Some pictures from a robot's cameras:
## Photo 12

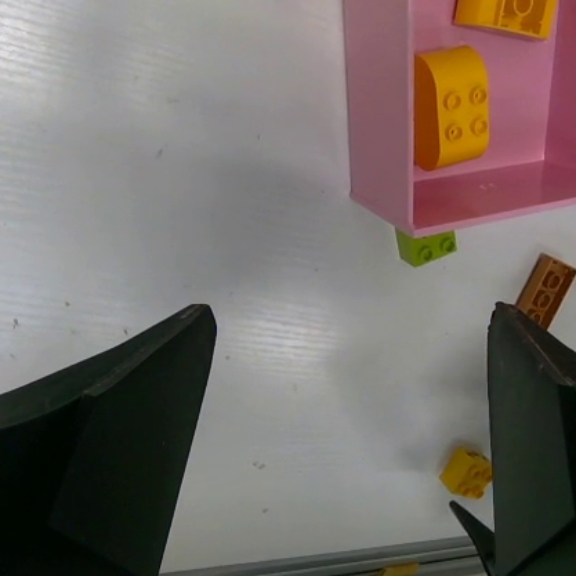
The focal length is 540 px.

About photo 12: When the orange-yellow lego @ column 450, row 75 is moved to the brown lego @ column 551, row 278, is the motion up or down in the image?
down
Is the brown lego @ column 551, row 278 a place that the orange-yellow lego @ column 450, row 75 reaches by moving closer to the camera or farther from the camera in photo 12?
farther
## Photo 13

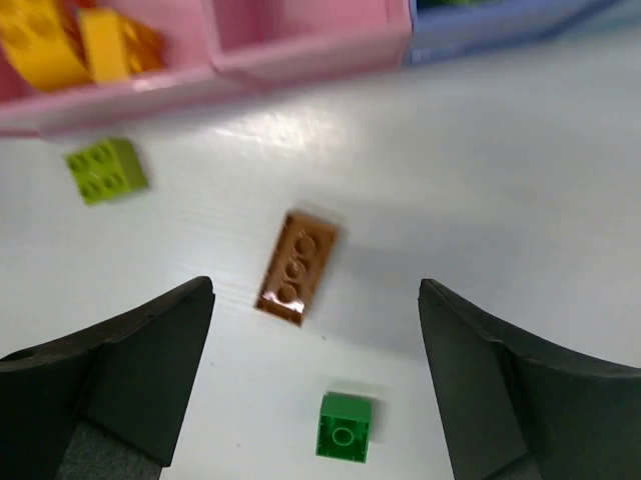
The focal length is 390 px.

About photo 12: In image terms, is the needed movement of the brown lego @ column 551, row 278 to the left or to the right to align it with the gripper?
left
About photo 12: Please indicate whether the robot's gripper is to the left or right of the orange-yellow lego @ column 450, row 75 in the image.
left
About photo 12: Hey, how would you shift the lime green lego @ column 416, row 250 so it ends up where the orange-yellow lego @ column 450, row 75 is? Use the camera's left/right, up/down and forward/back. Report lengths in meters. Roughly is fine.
0.01 to the right, 0.09 up and 0.05 back
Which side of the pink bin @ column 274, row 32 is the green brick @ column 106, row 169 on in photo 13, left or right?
left
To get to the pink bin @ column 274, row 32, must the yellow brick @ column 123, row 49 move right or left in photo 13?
right
